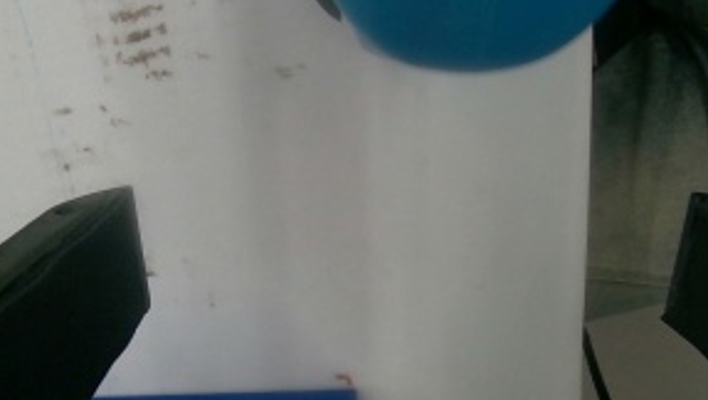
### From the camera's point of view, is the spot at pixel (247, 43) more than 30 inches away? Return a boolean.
false

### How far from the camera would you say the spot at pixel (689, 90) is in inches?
It's roughly 16.1 inches from the lens.

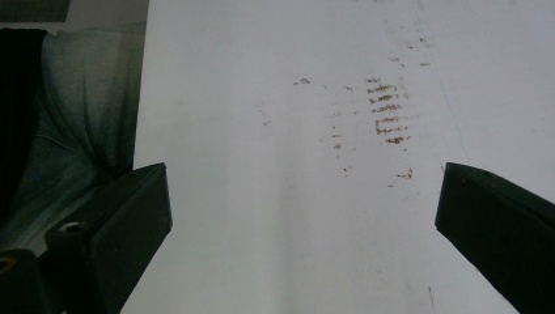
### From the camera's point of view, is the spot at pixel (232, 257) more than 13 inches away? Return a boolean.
false

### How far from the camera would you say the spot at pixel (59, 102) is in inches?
It's roughly 15.4 inches from the lens.

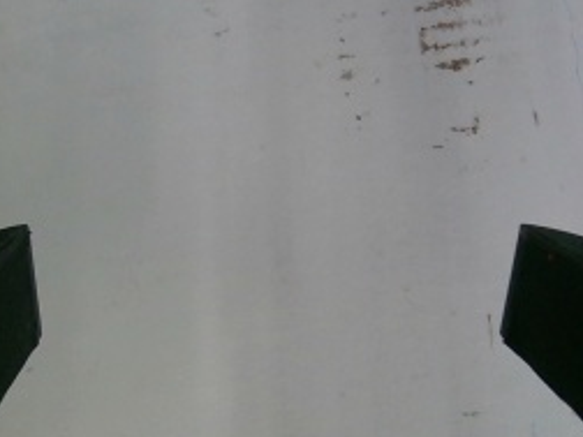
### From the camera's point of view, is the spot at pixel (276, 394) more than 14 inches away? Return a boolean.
false

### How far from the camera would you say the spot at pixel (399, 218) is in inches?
It's roughly 10.0 inches from the lens.

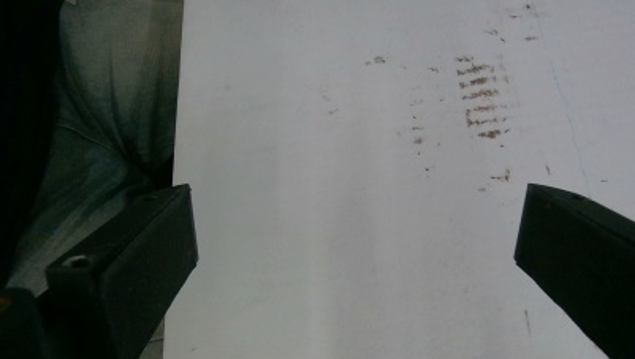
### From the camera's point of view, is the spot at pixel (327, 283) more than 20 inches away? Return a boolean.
false

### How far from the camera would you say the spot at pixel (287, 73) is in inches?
It's roughly 10.9 inches from the lens.

